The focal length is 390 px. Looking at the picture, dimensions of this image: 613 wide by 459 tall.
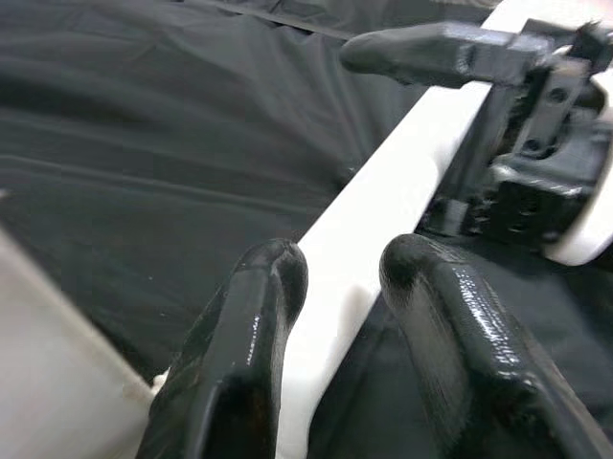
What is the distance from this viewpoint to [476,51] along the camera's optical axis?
0.434ft

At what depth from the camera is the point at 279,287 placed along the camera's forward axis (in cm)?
7.4

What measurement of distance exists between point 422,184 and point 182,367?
0.124 m

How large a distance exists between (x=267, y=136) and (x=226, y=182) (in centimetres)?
4.1

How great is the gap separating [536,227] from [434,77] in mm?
65

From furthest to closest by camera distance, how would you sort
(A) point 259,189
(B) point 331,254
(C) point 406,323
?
(A) point 259,189
(B) point 331,254
(C) point 406,323

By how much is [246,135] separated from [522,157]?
13.6cm

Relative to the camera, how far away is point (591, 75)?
136 millimetres

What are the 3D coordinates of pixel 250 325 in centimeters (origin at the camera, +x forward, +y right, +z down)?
(6.2, -1.0, 1.5)

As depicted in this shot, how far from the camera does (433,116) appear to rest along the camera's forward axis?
189 mm

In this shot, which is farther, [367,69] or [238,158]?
[238,158]

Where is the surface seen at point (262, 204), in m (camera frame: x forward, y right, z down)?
(0.181, -0.023, -0.011)

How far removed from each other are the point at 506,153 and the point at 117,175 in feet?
0.575

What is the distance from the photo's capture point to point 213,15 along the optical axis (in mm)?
333

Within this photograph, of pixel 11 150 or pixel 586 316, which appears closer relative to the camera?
pixel 586 316

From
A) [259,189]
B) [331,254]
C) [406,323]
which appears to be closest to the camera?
[406,323]

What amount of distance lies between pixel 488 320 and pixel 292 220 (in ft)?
0.397

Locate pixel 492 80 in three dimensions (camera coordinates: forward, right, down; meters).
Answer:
(0.136, 0.063, -0.052)

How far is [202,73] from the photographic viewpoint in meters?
0.261

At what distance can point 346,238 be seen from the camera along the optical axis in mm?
134

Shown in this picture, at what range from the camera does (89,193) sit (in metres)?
0.186

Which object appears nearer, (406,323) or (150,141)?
(406,323)

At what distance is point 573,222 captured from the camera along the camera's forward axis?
5.22 inches
